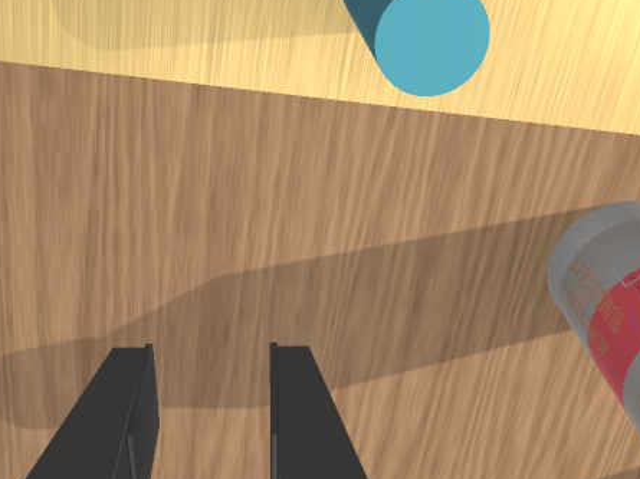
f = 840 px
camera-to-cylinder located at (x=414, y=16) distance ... 21.4 centimetres
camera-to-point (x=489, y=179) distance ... 31.5 centimetres
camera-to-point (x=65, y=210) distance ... 30.2 centimetres
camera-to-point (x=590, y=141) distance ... 31.2 centimetres
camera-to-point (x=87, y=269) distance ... 31.5 centimetres
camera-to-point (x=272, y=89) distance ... 28.9 centimetres
